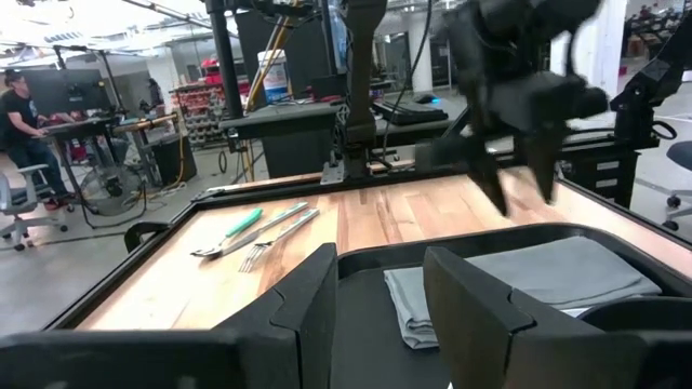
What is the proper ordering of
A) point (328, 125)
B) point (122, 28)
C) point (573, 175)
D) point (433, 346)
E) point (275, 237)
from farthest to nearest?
point (122, 28)
point (328, 125)
point (573, 175)
point (275, 237)
point (433, 346)

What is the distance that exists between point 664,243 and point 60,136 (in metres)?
4.22

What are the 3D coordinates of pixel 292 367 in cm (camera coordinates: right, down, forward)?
(-0.9, 2.7, 5.5)

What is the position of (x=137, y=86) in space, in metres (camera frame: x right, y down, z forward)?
(-2.648, -1.389, 4.348)

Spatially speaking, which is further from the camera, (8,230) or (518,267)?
(8,230)

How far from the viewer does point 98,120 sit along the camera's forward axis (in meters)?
3.44

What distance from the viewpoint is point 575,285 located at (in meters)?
0.34

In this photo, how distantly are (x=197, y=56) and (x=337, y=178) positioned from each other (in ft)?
15.93

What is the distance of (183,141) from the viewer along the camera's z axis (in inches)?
157.43

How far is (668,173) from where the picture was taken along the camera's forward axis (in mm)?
2454

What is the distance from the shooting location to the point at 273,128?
1.12 meters

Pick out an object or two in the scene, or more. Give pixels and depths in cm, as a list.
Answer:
- seated person [22, 119]: 311.7 cm

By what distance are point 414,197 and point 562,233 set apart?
0.27m

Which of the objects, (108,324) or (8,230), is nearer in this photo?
(108,324)

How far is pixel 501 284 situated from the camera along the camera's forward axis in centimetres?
7.6

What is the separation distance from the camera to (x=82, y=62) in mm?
4003

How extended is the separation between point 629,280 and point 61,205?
462.2cm

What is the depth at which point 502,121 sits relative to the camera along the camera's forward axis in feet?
1.08
